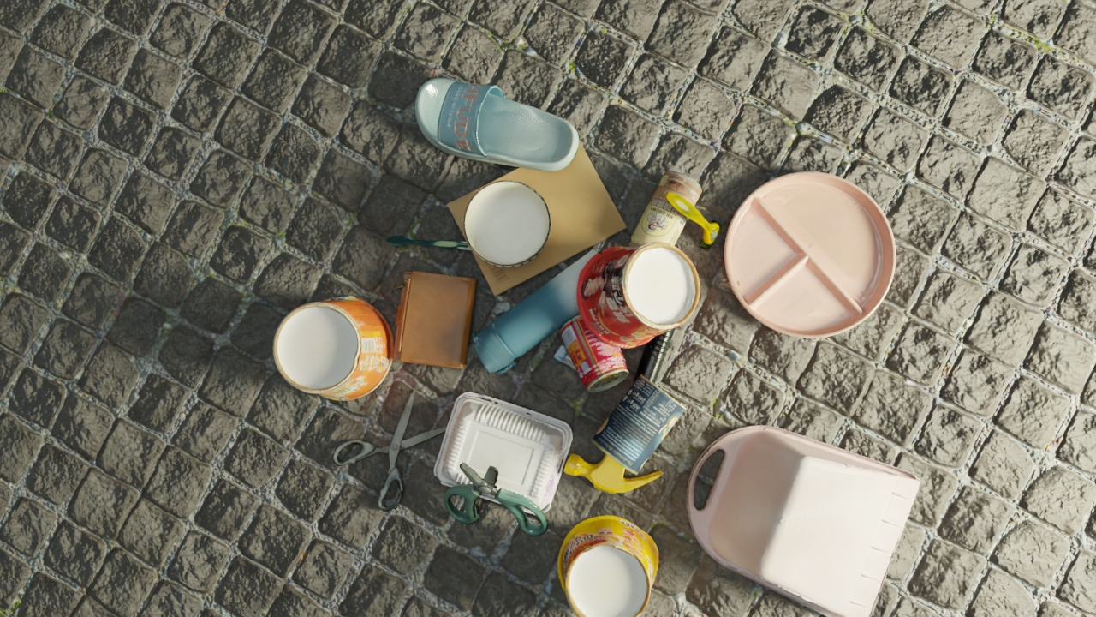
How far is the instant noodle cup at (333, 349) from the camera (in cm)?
108.0
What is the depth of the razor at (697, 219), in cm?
105.6
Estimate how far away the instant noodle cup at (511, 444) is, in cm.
108.0
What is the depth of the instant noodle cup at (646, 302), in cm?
100.2
